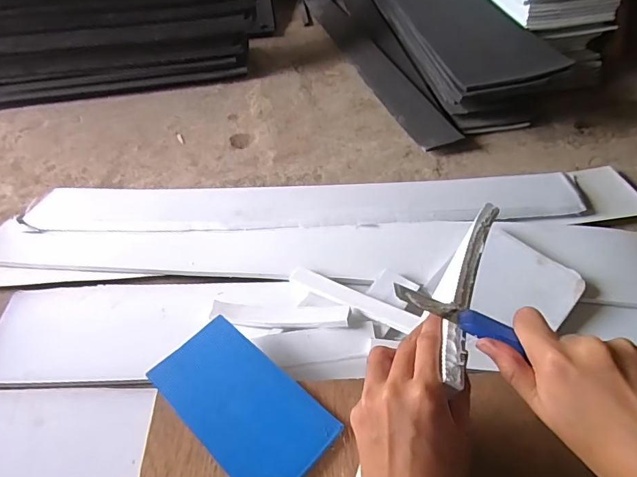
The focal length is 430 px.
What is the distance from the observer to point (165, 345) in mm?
829

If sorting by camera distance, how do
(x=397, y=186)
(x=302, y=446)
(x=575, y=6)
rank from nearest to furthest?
(x=302, y=446) < (x=397, y=186) < (x=575, y=6)

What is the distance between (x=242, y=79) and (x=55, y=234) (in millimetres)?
866

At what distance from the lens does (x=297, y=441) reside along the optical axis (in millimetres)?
602

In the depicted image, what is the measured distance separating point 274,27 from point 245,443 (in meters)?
1.788

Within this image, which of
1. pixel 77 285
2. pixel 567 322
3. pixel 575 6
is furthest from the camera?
pixel 575 6

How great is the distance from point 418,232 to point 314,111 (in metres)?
0.669

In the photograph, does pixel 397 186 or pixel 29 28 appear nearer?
pixel 397 186

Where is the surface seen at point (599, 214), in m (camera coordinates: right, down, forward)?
(0.642, -0.054, 0.994)

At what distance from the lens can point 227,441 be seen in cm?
61.5

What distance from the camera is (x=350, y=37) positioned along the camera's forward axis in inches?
67.76

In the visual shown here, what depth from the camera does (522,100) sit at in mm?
1273

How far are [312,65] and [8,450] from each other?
147.0 centimetres

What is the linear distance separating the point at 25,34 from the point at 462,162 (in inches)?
56.81

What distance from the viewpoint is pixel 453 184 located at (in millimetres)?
1078

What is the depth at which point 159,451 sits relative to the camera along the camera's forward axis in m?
0.615

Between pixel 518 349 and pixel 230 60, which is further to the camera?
pixel 230 60

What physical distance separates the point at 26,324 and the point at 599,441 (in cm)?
98.1

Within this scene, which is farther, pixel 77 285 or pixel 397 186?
pixel 397 186

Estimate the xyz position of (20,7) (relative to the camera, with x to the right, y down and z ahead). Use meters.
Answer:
(-0.916, -0.712, 1.313)

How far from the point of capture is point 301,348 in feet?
2.501

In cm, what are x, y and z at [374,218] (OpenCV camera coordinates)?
(13.0, -4.7, 100.3)

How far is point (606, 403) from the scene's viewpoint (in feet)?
0.745
